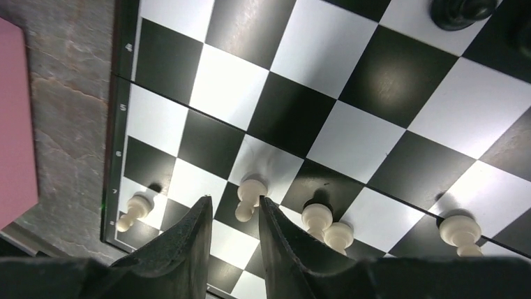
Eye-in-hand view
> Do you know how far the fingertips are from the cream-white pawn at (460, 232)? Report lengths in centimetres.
About 10.3 cm from the cream-white pawn at (460, 232).
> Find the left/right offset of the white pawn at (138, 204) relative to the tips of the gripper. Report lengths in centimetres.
6.1 cm to the left, more or less.
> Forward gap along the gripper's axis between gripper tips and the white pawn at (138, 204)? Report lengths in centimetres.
2.3 cm along the approach axis.
